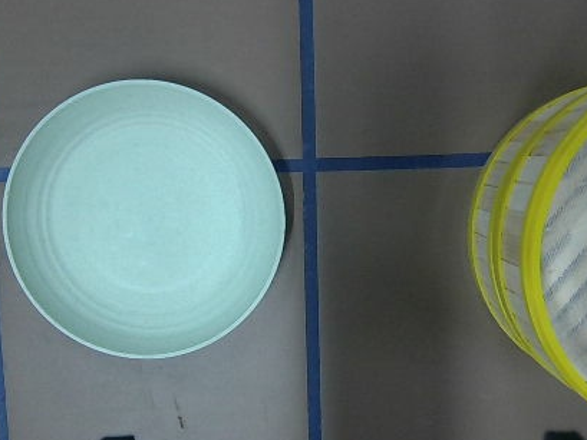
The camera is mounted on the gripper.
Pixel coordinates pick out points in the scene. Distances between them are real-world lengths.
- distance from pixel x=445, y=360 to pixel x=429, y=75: 0.217 m.
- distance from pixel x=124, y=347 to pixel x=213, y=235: 0.105 m.
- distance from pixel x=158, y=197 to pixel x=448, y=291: 0.230 m.
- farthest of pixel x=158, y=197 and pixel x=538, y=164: Pixel x=158, y=197.
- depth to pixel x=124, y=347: 0.490 m.
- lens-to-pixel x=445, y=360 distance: 0.514 m.
